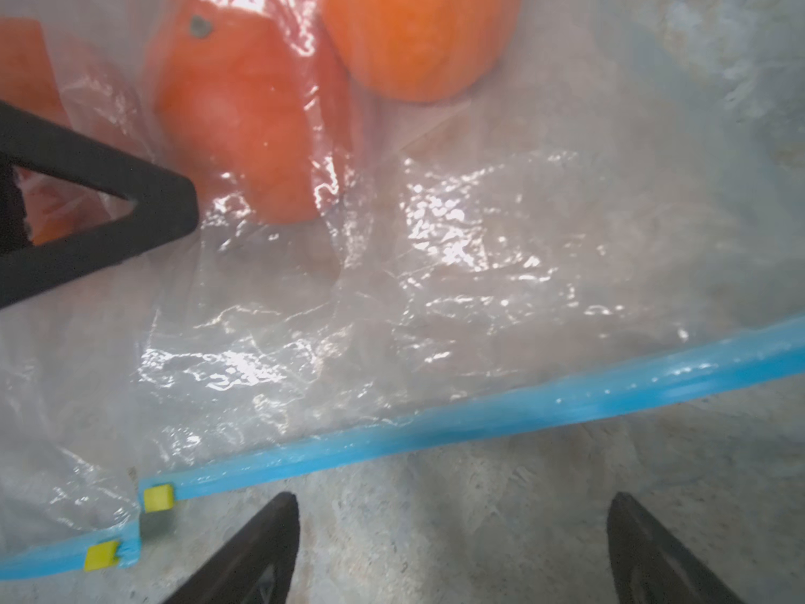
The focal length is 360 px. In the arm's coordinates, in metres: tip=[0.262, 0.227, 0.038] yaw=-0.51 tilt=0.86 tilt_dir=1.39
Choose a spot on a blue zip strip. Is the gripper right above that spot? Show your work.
Blue zip strip: pixel (58, 558)
Where the gripper would land: (487, 485)
Offset right in the image ≈ -0.217 m
Offset up in the image ≈ -0.041 m
Image right, in the arm's axes = (cos(yaw), sin(yaw)) = (cos(-0.51), sin(-0.51)) = (0.873, -0.488)
Image up, in the arm's axes = (-sin(yaw), cos(yaw)) = (0.488, 0.873)
Move = offset right × image right + offset up × image up = -0.217 × (0.873, -0.488) + (-0.041) × (0.488, 0.873) = (-0.209, 0.070) m
New position = tip + move = (0.262, 0.227) + (-0.209, 0.070) = (0.053, 0.297) m
Distance to move = √((-0.209)² + 0.070²) = 0.220 m
Lined up (within 0.02 m)? 0.220 ≥ 0.02, so no
